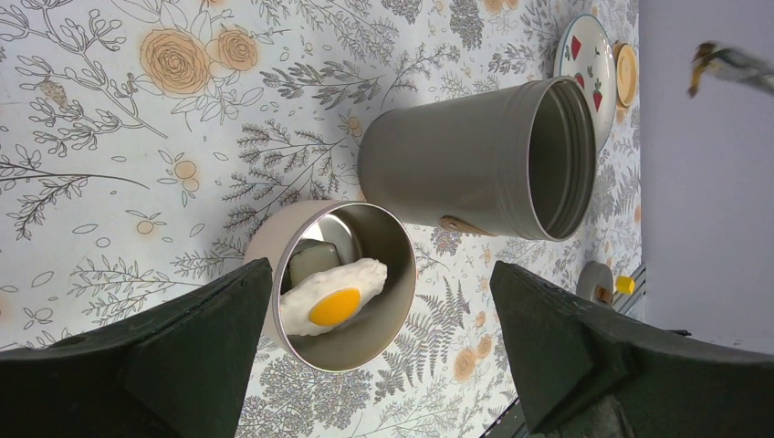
Give the depth of the bowl at (353, 224) relative to the camera. Use centimetres. Roughly is fine.
=> 32 centimetres.
In the direction the gripper is pointing, how far off is the egg, in centimetres? Roughly is fine.
=> 5 centimetres.
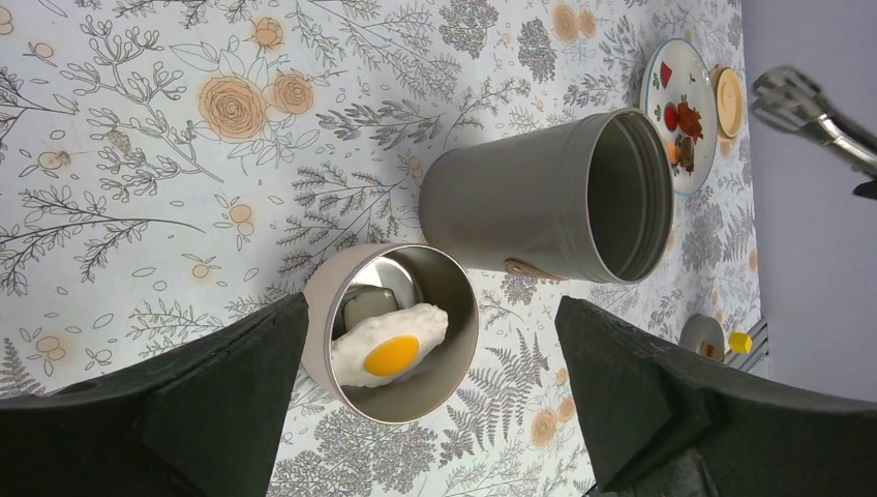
Give the depth of the egg relative to the camera. Use centimetres. Roughly is fine.
=> 29 centimetres.
In the direction the gripper is pointing, how far off is the bowl at (410, 268), in centimetres? Roughly is fine.
=> 13 centimetres.
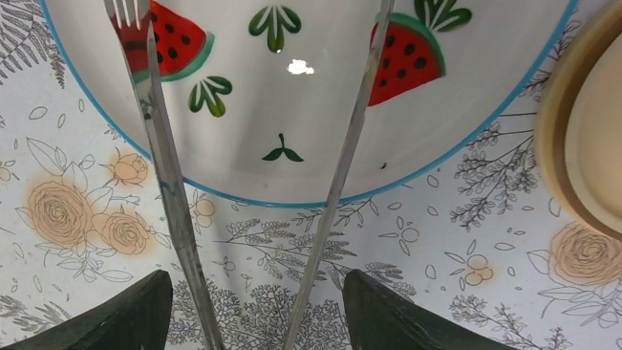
Give the depth of the plate at (265, 54) relative to the camera. Use centimetres. Roughly is fine.
=> 18 centimetres.
In the direction the gripper is pointing, how far off is the beige round disc at (613, 125), in centimetres? Roughly is fine.
=> 5 centimetres.
